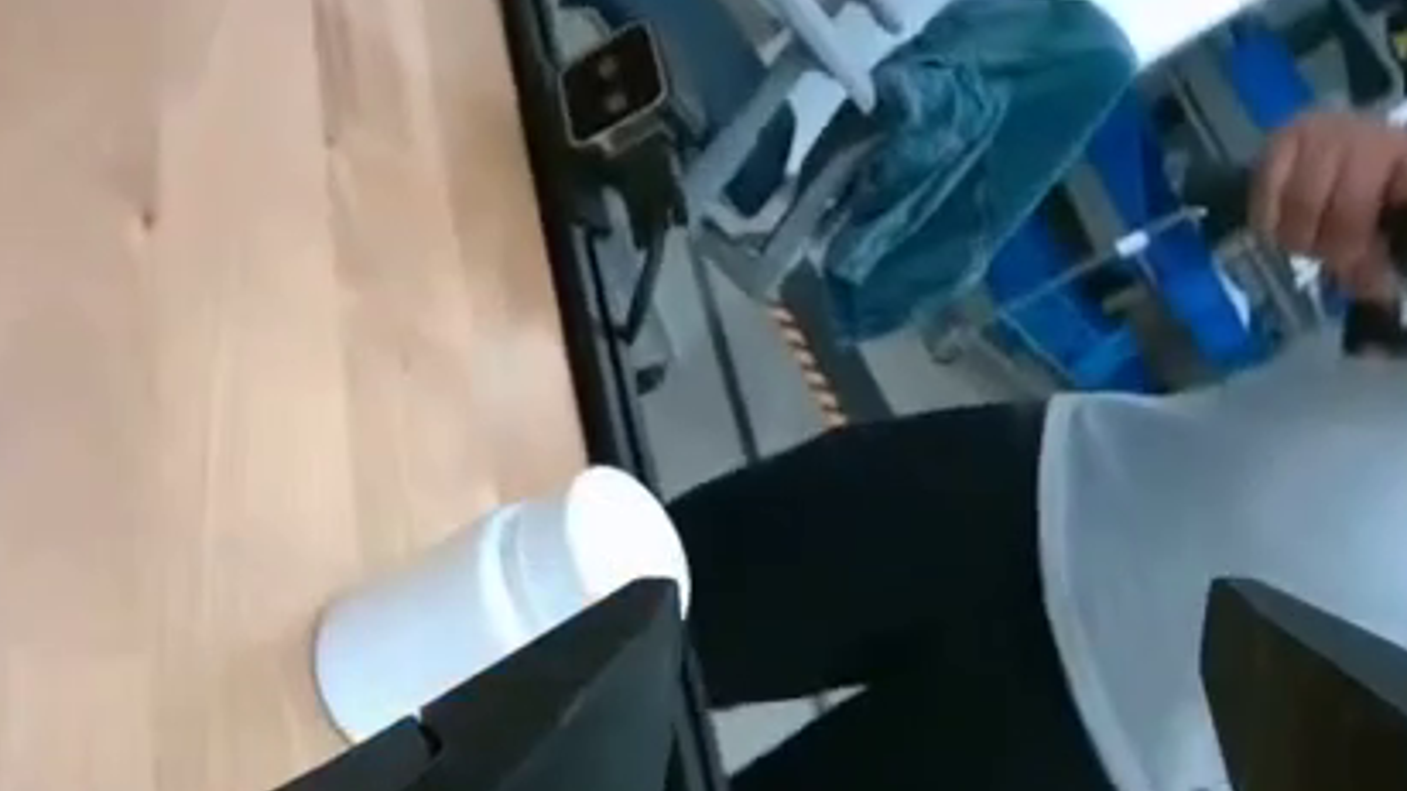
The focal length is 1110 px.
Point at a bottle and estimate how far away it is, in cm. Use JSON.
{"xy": [501, 604], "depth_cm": 21.5}
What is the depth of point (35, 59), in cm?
24.3
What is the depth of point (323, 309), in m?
0.289
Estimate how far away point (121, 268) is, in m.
0.239
